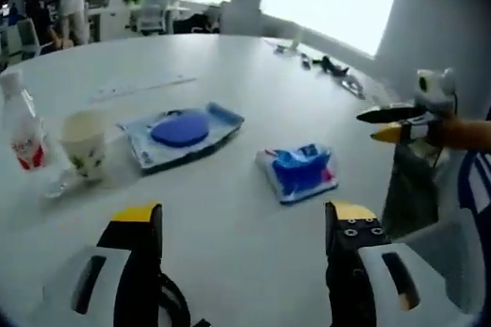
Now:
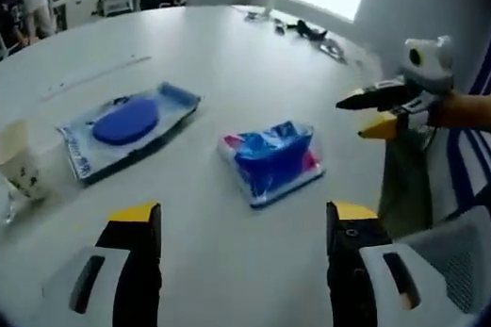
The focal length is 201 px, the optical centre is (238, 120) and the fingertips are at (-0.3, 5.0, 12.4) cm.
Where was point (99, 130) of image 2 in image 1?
[158, 133]
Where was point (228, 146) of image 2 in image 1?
[266, 156]
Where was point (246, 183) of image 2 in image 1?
[279, 184]
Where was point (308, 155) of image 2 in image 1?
[326, 171]
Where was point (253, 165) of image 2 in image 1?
[285, 172]
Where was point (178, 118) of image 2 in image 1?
[227, 132]
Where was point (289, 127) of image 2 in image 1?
[312, 149]
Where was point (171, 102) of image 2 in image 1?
[219, 119]
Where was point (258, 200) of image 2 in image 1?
[287, 198]
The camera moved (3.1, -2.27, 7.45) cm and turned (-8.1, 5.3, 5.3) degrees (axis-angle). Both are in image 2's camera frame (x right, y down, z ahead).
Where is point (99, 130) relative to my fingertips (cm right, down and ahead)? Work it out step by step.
Same point in image 1: (158, 133)
Lens distortion: too large to triangulate
Depth by eye ≈ 23.3 cm
Right of the camera ≈ -19.6 cm
Down from the camera ≈ 1.4 cm
Offset = (right, down, depth) - fingertips = (-19.6, 1.4, 23.3) - (-0.3, 5.0, 12.4) = (-19.3, -3.6, 10.9) cm
Between the fingers? no
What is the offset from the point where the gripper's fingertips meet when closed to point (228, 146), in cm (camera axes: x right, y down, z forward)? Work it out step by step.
Same point in image 1: (266, 156)
Lens distortion: small
Without the rotation = (266, 156) rotated by (8.1, -5.3, -5.3) degrees = (249, 125)
Shift in x = 249 - 228 = 21 px
Pixels from centre = 249 - 238 = 11 px
Depth = (focal length × move right - pixels from centre × move ahead) / shift = (201 × 3.1 - 11 × 7.45) / 21 = (623.1 - 81.95) / 21 = 541.15 / 21 = 25.8 cm
Right of the camera = (x - centre x) × depth / focal length = (228 - 238) × 25.8 / 201 = -1.3 cm
Down from the camera = (y - centre y) × depth / focal length = (146 - 120) × 25.8 / 201 = 3.3 cm
Offset = (right, down, depth) - fingertips = (-1.3, 3.3, 25.8) - (-0.3, 5.0, 12.4) = (-1.0, -1.7, 13.4) cm
Between the fingers? no
